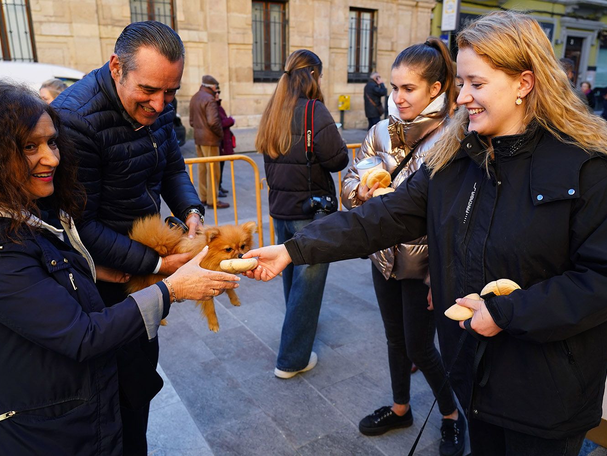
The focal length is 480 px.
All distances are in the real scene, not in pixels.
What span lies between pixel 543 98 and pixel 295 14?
624 inches

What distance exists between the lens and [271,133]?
3.98 m

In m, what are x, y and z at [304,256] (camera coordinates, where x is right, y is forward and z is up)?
(0.01, 2.25, -0.14)

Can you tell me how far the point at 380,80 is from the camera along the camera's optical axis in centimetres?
1669

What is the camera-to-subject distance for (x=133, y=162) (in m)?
2.47

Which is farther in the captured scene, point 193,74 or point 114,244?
point 193,74

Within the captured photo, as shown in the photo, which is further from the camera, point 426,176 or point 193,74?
point 193,74

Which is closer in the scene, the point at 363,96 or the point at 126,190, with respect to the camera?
the point at 126,190

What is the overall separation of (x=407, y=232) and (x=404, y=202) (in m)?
0.14

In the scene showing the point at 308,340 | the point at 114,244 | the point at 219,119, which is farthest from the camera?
the point at 219,119

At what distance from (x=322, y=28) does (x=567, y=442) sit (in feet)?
55.1

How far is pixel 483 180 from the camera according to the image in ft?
6.19

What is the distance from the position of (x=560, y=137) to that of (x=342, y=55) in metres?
16.9

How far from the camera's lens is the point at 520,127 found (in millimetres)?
1868

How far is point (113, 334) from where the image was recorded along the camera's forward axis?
171 centimetres

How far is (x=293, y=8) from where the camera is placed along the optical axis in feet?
52.6

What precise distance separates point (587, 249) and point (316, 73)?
2868 millimetres

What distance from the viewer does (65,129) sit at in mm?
2109

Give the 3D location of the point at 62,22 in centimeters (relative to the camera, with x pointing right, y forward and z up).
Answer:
(-638, 1257, 543)

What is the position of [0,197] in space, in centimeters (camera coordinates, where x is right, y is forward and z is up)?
(-101, 158, 10)

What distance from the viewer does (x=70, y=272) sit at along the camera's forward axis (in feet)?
5.75

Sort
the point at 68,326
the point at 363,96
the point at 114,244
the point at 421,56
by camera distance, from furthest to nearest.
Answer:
the point at 363,96
the point at 421,56
the point at 114,244
the point at 68,326

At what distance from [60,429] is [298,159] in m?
2.75
